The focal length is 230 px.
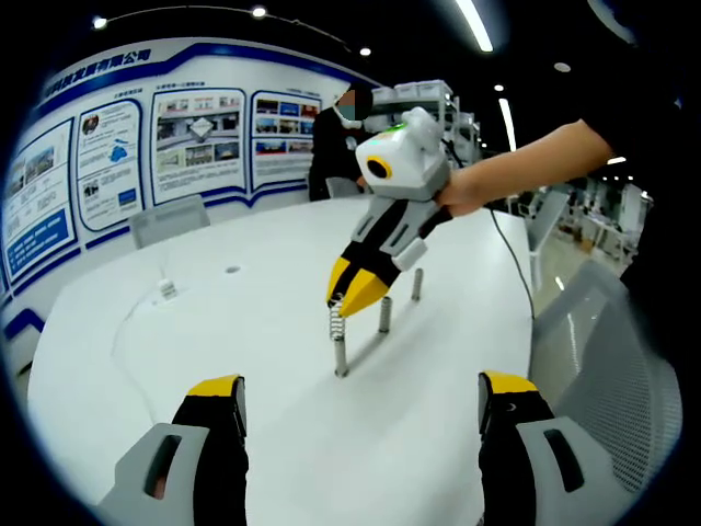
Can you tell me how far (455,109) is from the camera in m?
2.107

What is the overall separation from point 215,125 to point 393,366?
7.792ft

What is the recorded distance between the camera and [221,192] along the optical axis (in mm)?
1887

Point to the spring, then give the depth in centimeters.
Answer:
(336,316), 21.5 centimeters

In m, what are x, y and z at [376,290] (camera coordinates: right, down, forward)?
(0.017, 0.020, 0.204)

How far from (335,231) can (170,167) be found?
1.824 meters

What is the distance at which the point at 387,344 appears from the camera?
12.02 inches

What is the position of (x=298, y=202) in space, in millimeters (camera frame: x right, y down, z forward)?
(-714, -806, 2661)

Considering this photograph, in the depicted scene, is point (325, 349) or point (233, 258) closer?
point (325, 349)

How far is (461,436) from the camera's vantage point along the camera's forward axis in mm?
173

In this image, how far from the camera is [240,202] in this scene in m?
2.089

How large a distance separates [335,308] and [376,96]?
9.828ft

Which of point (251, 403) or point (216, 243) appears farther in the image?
point (216, 243)

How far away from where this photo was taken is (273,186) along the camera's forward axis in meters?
2.331

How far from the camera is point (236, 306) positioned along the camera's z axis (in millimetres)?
371

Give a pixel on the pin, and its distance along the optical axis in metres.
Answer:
(341, 355), 0.240 metres

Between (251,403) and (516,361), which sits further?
(516,361)

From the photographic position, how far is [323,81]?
2233mm

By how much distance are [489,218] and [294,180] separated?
7.054ft
